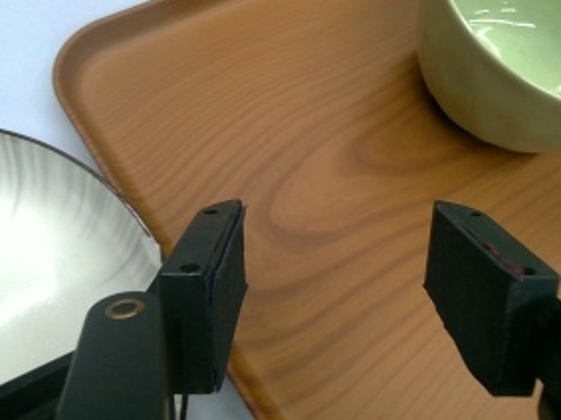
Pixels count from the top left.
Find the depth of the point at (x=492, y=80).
15.9 centimeters
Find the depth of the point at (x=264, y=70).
21.4 centimeters
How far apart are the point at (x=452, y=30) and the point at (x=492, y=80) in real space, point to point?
2.5 centimeters
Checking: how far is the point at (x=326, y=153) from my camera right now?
20.0 centimeters
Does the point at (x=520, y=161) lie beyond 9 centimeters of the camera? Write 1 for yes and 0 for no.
1
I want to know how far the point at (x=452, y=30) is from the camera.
16.4 centimeters
